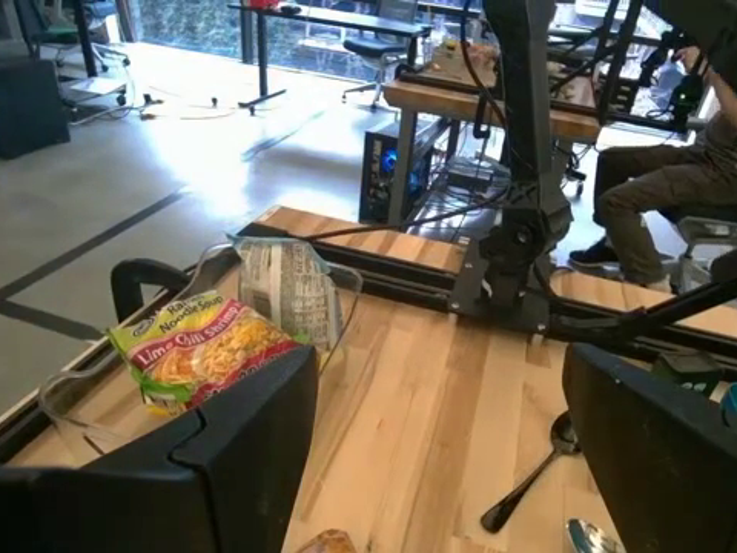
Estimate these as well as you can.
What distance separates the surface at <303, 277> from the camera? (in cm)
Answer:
48.7 cm
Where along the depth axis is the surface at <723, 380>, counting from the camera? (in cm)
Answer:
55.9 cm
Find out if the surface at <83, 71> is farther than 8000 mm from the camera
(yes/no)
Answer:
no
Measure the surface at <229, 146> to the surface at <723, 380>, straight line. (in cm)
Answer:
355.9 cm
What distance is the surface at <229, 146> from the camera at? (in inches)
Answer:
143.7 in
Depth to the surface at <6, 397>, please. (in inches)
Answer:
62.4 in
